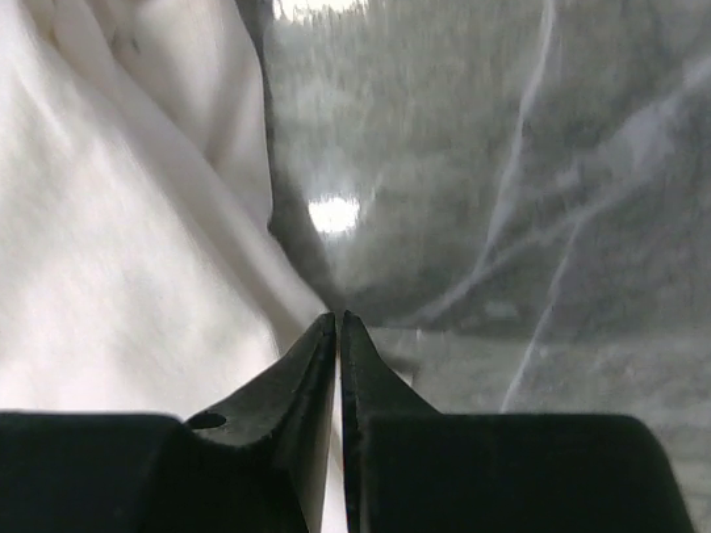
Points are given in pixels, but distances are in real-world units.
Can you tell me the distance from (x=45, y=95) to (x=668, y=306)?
0.500 feet

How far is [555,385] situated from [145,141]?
0.13 meters

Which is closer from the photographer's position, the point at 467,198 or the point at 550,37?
the point at 550,37

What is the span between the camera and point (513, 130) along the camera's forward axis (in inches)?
4.76

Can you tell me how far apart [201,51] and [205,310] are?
0.201 ft

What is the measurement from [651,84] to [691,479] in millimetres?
123

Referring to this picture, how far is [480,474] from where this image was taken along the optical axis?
1.25 inches

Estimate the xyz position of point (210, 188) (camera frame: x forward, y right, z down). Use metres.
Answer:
(0.124, -0.035, -0.019)

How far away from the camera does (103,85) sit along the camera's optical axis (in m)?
0.10

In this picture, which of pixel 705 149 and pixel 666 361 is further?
pixel 666 361

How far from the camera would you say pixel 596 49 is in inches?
4.31

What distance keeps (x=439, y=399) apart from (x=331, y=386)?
0.263 ft

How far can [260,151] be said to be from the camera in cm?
13.5

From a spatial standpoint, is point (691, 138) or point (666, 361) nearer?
point (691, 138)

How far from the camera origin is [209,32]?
0.369 feet

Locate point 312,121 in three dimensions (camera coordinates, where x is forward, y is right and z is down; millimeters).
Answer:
(130, -11, -37)

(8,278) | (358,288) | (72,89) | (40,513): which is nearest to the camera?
(40,513)

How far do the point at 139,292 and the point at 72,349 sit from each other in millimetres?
30

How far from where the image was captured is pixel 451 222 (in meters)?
0.14

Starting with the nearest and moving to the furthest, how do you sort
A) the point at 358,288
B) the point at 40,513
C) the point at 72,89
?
the point at 40,513, the point at 72,89, the point at 358,288

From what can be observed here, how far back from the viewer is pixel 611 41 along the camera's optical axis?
10.8 cm

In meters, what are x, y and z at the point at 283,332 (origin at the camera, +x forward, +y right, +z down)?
(0.142, -0.020, 0.018)

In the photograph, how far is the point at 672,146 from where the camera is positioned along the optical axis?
0.378ft
